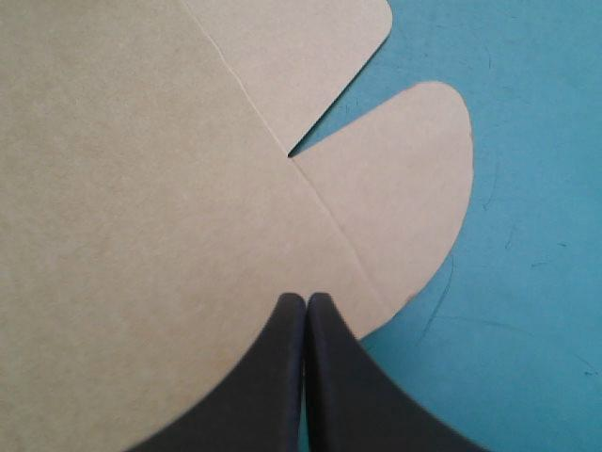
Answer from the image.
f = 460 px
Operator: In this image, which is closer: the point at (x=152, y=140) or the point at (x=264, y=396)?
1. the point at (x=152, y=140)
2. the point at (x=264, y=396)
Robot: 2. the point at (x=264, y=396)
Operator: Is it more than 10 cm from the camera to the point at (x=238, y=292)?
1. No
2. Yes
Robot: 2. Yes
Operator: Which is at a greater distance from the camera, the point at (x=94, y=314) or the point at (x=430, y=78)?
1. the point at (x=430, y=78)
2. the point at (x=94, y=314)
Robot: 1. the point at (x=430, y=78)
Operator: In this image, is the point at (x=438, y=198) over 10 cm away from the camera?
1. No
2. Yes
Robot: 2. Yes
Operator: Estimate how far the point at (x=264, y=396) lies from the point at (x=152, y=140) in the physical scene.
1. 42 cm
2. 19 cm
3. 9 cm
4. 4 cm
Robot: 2. 19 cm
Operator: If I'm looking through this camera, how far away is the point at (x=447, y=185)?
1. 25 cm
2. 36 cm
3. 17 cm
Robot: 1. 25 cm
